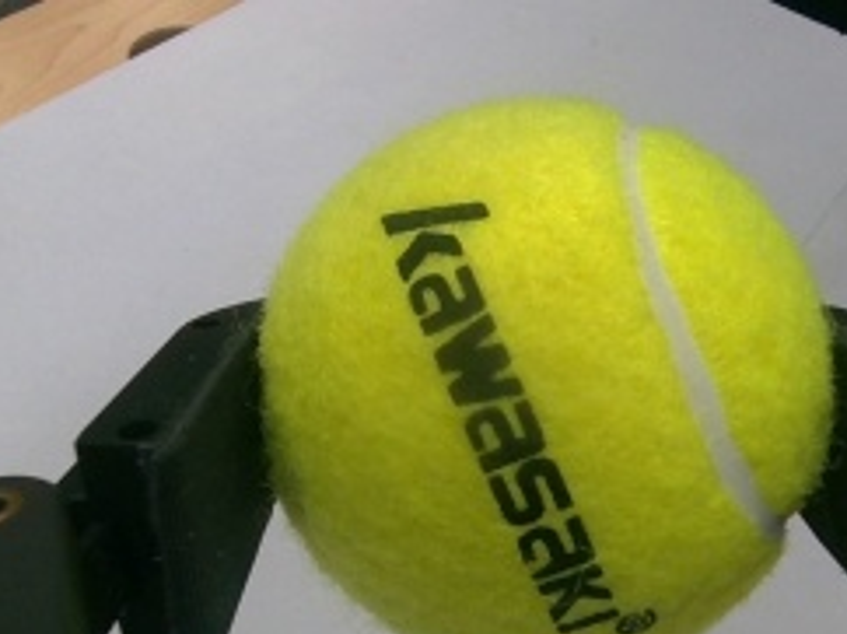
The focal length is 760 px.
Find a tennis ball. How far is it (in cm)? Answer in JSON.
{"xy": [547, 376], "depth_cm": 7.6}
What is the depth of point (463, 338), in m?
0.077
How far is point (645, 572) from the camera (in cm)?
8.2
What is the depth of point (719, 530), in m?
0.082
